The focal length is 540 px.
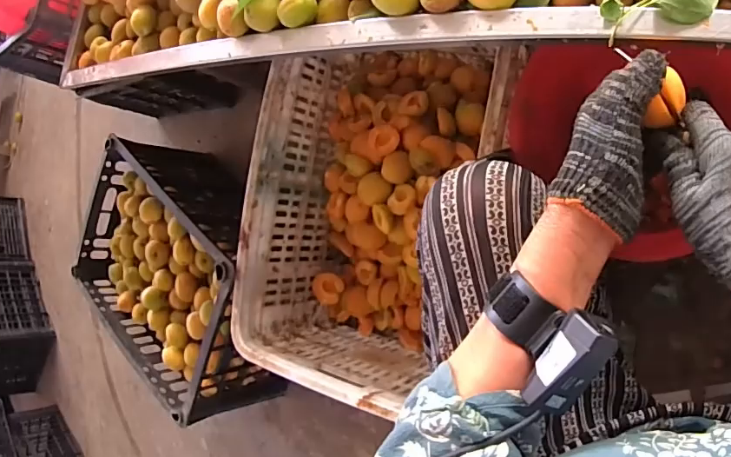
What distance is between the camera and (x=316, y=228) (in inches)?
35.53

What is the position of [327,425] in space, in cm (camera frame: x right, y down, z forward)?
(-9.2, 38.9, 102.2)

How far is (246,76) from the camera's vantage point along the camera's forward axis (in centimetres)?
110.4

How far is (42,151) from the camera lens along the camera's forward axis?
1.77 metres

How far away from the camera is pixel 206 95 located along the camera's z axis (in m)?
1.17

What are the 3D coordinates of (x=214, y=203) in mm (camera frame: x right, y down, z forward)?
(-310, -44, 1055)

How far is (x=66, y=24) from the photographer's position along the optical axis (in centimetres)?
77.4

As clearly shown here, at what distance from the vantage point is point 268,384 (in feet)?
3.39

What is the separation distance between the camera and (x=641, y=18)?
34.0 cm

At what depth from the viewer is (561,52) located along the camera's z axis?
0.56m

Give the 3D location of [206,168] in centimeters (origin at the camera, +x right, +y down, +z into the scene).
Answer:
(-37.5, -12.8, 119.8)

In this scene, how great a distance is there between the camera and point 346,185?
2.748 feet
